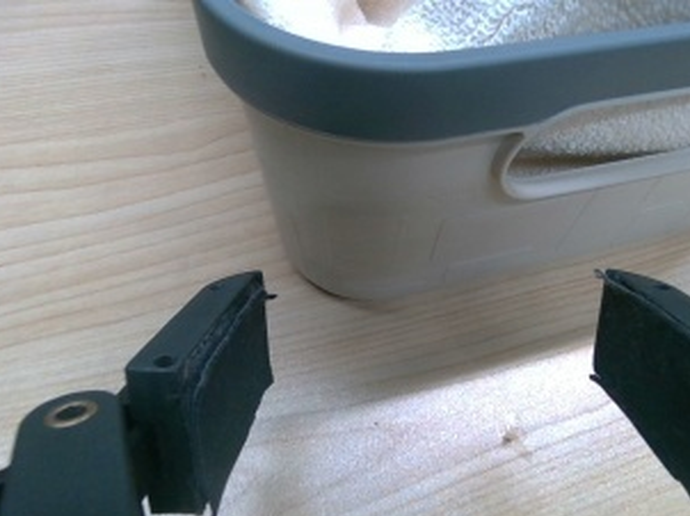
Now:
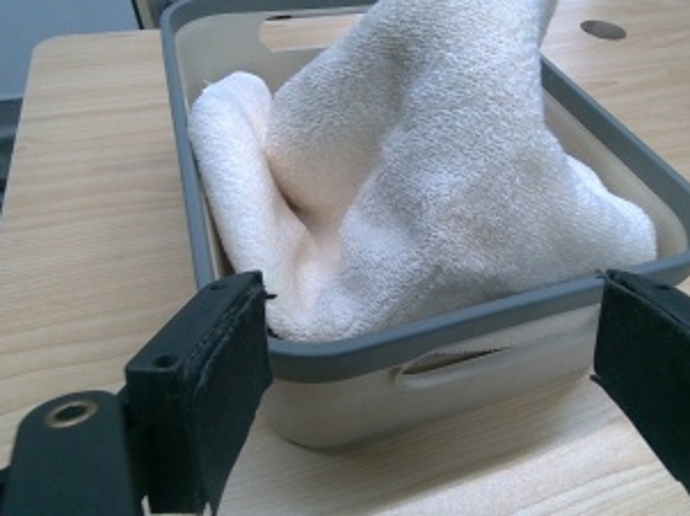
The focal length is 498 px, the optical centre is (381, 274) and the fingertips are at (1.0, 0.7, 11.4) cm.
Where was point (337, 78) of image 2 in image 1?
out of view
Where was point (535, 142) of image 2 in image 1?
out of view
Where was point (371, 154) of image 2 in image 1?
out of view
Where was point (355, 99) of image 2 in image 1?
out of view
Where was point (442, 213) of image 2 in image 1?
out of view
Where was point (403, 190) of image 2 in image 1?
out of view
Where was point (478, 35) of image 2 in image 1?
out of view
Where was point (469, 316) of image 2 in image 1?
[650, 38]
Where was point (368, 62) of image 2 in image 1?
out of view
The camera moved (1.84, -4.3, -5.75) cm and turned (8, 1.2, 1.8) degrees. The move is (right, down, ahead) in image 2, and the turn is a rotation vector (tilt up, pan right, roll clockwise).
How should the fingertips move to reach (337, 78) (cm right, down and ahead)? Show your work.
Match in image 1: out of view, so can't triangulate
Estimated depth ≈ 17.9 cm
Right of the camera = (x − centre x) × depth / focal length = (337 − 381) × 17.9 / 498 = -1.6 cm
Down from the camera = (y − centre y) × depth / focal length = (78 − 274) × 17.9 / 498 = -7.0 cm
From the fingertips = (right, down, depth) − fingertips = (-1.6, -7.0, 17.9) − (1.0, 0.7, 11.4) = (-2.6, -7.7, 6.5) cm
Would the fingertips close on that exact spot? no
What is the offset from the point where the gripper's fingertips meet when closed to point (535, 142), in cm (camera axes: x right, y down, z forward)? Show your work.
Match in image 1: out of view, so can't triangulate
Estimated depth ≈ 13.9 cm
Right of the camera = (x − centre x) × depth / focal length = (535 − 381) × 13.9 / 498 = 4.3 cm
Down from the camera = (y − centre y) × depth / focal length = (142 − 274) × 13.9 / 498 = -3.7 cm
From the fingertips = (right, down, depth) − fingertips = (4.3, -3.7, 13.9) − (1.0, 0.7, 11.4) = (3.3, -4.4, 2.5) cm
Would the fingertips close on that exact spot? no
